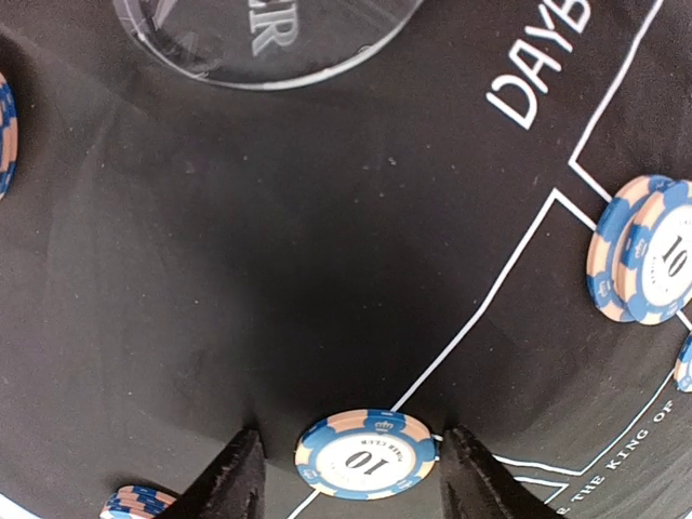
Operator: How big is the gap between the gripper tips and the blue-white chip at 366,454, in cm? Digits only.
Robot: 0.4
